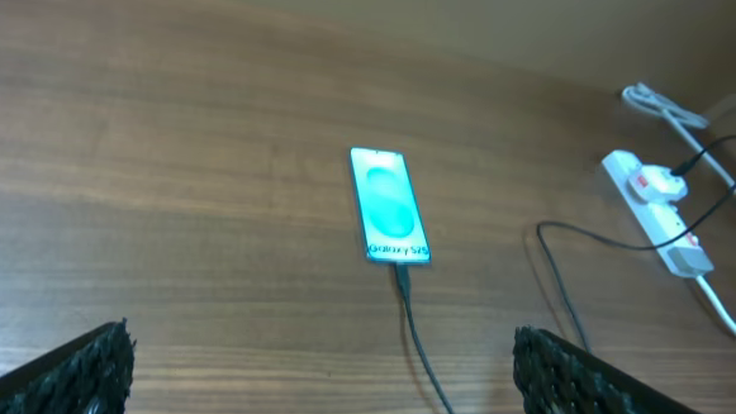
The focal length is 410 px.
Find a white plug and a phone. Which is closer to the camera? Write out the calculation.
White plug: at (661, 188), depth: about 55.4 cm
Phone: at (397, 244), depth: about 40.9 cm
Depths: 40.9 < 55.4
Closer: phone
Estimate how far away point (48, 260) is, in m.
0.308
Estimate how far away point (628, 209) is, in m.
0.591
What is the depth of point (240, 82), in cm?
49.5
